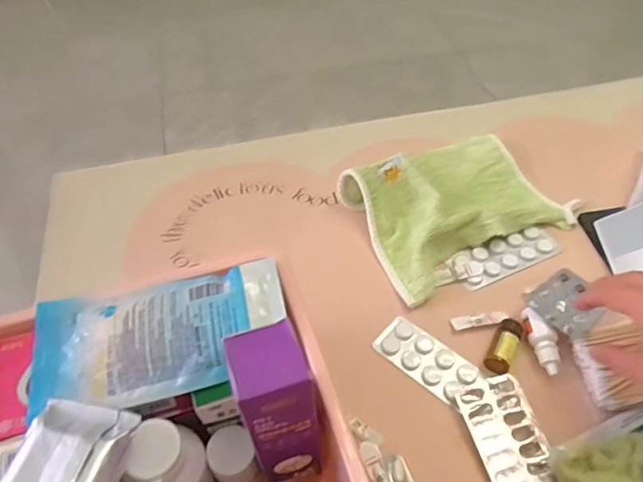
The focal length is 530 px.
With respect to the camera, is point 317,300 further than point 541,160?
No

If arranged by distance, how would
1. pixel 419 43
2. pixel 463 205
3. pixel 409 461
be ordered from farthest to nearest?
pixel 419 43
pixel 463 205
pixel 409 461

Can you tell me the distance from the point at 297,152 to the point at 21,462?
1.522 feet

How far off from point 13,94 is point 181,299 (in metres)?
1.461

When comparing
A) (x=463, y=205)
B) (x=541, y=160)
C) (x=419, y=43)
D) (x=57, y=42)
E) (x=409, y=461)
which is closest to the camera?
(x=409, y=461)

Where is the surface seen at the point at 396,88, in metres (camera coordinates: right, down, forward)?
(0.231, -0.471, 1.629)

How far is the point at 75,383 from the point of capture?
1.166ft

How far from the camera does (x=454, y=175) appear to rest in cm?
62.1

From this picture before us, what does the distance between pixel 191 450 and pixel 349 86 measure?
4.612ft

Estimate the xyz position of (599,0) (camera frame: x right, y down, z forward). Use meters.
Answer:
(0.965, -0.835, 1.826)

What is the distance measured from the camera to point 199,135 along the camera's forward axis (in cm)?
135.6

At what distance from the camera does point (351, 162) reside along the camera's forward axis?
66.7 centimetres

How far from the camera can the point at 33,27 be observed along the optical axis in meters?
1.709

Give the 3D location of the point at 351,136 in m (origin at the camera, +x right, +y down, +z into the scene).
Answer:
(0.040, -0.141, 0.707)

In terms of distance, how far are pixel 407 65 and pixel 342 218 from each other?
3.798ft

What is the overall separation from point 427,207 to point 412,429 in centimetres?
22.4

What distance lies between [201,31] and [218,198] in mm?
1617

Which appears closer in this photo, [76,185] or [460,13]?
[76,185]

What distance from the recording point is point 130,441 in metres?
0.317

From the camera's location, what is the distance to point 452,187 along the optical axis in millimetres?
617

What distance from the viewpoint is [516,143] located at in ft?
2.317

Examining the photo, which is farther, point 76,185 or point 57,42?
point 57,42

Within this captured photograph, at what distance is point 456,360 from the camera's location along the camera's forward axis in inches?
18.54
